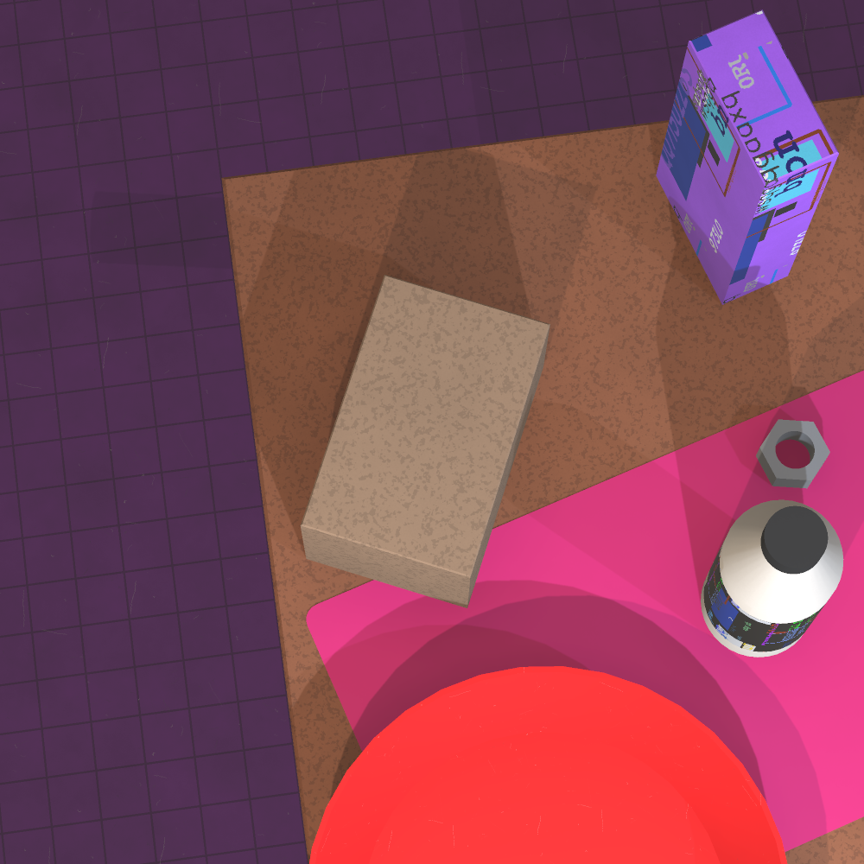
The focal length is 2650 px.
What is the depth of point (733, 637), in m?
1.350
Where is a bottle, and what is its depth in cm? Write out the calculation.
Position in the image: (771, 578)
Opposite edges: (718, 552), (824, 605)
Span in the image = sqrt((824 - 718)^2 + (605 - 552)^2) = 119 px
True span: about 5.7 cm
Depth = focal length * true span / span in the image = 2650 * 5.7 / 119 = 126.9 cm
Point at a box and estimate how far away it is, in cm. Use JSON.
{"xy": [744, 156], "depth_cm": 126.7}
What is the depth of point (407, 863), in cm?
134.3
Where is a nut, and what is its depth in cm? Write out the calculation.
Position in the image: (802, 435)
Opposite edges: (772, 485), (813, 421)
Span in the image = sqrt((813 - 772)^2 + (485 - 421)^2) = 76 px
True span: about 4.0 cm
Depth = focal length * true span / span in the image = 2650 * 4.0 / 76 = 139.5 cm
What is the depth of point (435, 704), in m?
1.326
